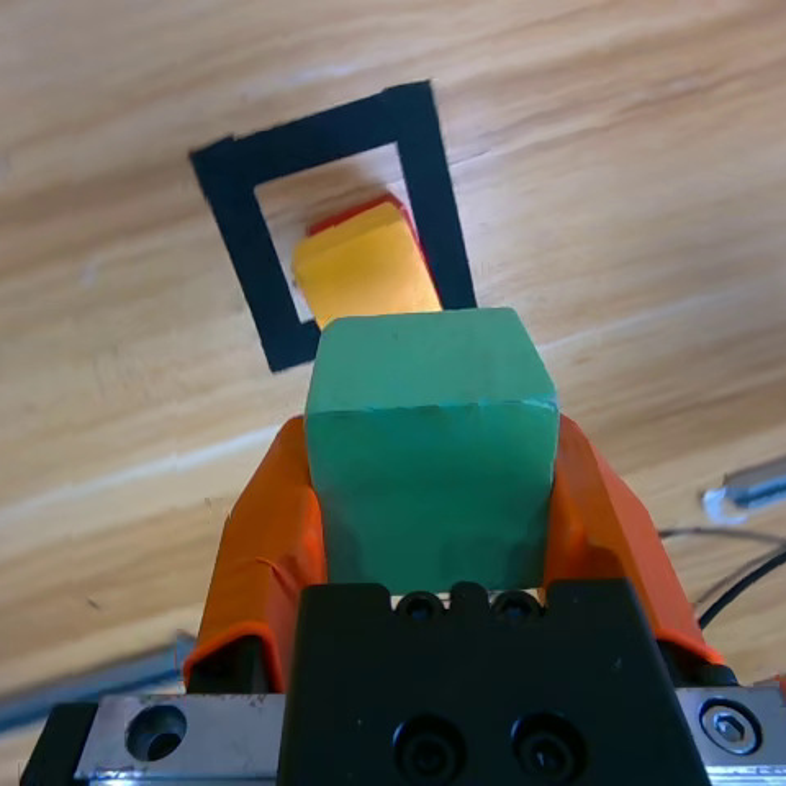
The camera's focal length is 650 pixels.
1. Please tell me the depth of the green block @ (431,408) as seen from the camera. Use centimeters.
10.6 centimeters
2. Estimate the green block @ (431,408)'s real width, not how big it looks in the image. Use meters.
0.042 meters
